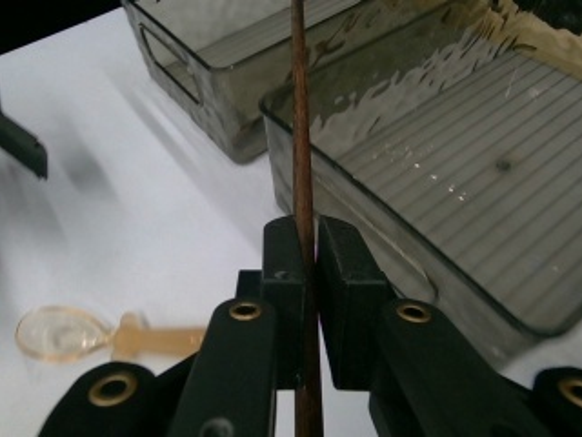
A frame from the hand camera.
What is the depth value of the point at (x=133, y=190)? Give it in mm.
269 mm
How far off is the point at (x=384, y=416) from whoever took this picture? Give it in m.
0.069 m
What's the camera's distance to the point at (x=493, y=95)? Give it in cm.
30.0 cm
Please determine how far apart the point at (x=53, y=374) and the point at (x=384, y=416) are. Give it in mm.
196 mm
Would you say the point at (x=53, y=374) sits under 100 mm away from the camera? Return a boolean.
false
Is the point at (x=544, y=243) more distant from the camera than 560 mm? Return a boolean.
false
